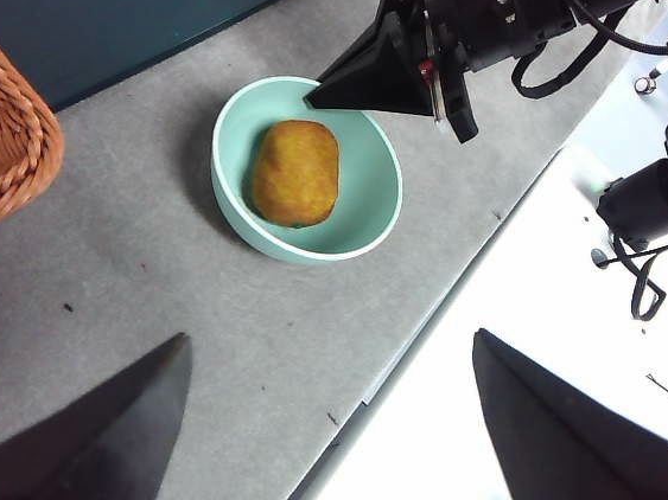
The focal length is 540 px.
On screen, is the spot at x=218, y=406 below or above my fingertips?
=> below
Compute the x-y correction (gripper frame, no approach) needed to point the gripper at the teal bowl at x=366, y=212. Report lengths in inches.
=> right: 0.8 in and down: 1.9 in
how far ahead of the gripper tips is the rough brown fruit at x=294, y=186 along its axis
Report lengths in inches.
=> 7.9 in
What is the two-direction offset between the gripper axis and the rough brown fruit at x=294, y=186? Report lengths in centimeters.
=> left: 2.4 cm and down: 2.4 cm
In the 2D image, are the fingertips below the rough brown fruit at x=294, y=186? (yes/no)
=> yes
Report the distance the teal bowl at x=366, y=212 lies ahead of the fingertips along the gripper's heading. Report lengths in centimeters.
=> 22.1 cm
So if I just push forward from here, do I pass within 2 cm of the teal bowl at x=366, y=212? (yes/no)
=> no
